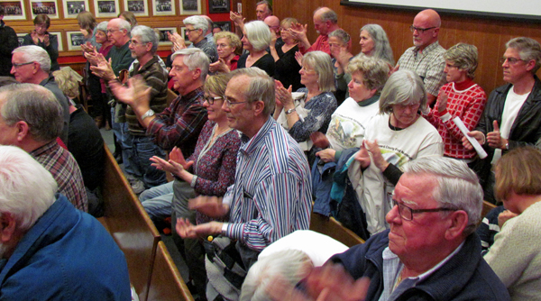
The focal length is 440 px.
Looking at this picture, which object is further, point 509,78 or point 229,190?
point 509,78

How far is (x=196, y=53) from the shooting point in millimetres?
3354

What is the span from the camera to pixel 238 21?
21.2 feet

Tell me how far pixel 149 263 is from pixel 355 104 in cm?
172

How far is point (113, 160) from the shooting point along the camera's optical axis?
3.49 metres

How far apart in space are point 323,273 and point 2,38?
7.10 meters

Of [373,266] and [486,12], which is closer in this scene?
[373,266]

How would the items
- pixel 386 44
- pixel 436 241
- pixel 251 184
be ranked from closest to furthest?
pixel 436 241 < pixel 251 184 < pixel 386 44

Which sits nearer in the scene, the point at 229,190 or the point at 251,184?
the point at 251,184

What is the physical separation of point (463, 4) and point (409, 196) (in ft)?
12.5

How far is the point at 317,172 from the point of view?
3062mm

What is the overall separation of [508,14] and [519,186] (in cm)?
277

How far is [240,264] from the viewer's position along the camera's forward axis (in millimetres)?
2092

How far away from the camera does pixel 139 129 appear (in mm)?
4223

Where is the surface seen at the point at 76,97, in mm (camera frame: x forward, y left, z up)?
(4742, 2091, 568)

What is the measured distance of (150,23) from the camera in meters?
8.94

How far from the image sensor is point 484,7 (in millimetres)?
4207

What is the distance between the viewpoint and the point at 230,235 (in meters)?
1.96

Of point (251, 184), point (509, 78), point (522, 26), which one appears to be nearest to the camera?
point (251, 184)

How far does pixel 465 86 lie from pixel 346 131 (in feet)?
4.08

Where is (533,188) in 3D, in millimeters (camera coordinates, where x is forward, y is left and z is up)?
(1786, -1065, -155)

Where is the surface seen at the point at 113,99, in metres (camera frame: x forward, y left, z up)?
(5.15, 1.84, 0.60)

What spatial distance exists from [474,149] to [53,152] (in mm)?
2789
